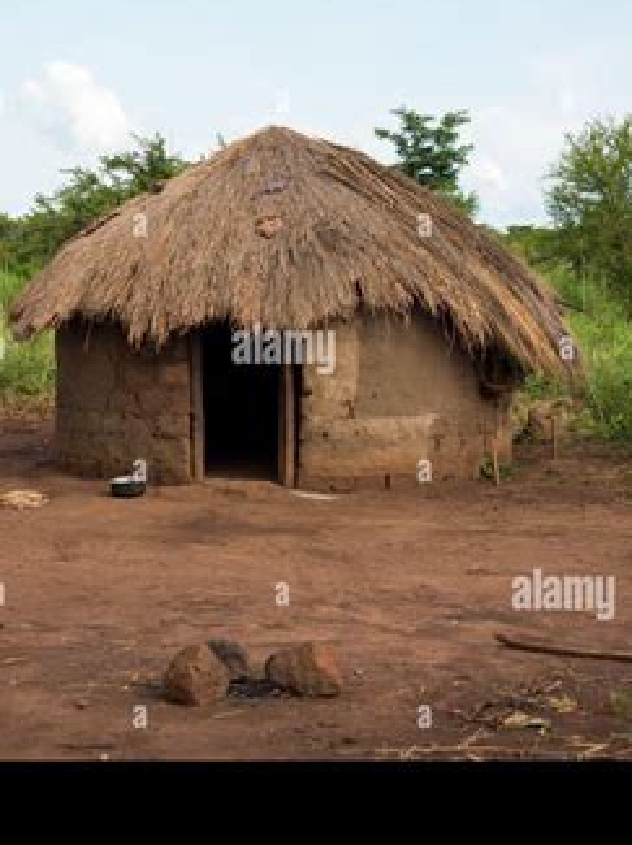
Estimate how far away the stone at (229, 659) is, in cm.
603.1
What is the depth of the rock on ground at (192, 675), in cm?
569.5
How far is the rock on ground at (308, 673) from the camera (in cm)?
578.9
